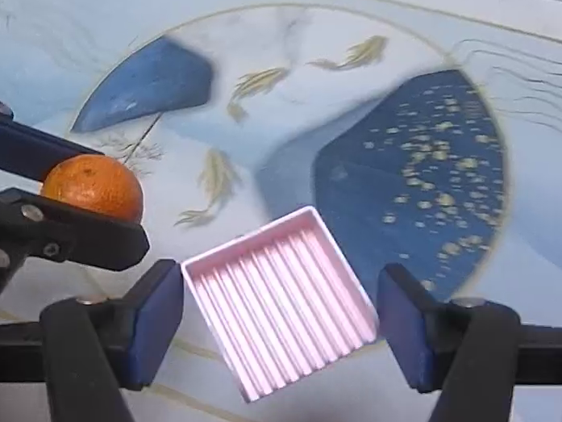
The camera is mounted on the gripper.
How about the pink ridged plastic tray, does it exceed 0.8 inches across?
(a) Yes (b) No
(a)
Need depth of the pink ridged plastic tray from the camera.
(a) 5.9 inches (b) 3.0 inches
(a)
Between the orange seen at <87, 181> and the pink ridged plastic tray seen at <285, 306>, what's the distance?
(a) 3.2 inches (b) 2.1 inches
(a)
